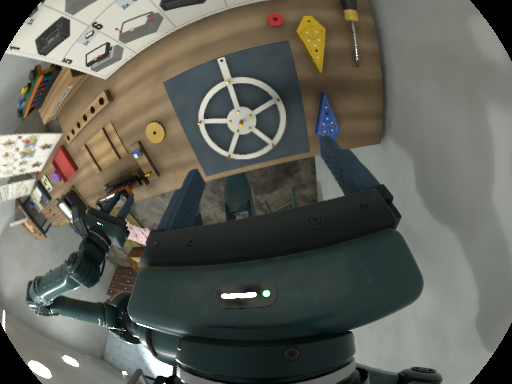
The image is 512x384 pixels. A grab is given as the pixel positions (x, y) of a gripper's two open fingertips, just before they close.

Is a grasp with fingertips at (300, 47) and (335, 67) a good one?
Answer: No

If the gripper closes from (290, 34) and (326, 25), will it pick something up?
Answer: Yes

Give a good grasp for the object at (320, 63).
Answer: [[299, 49], [329, 37]]

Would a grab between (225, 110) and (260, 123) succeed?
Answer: Yes

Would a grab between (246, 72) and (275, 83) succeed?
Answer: No

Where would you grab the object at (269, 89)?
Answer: [[223, 112], [258, 122]]

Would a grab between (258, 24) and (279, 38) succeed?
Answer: No

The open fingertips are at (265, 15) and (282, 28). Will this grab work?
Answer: Yes

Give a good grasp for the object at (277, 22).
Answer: [[260, 17], [287, 25]]

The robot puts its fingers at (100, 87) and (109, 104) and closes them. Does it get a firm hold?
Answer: No

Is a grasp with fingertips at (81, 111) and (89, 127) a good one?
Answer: Yes

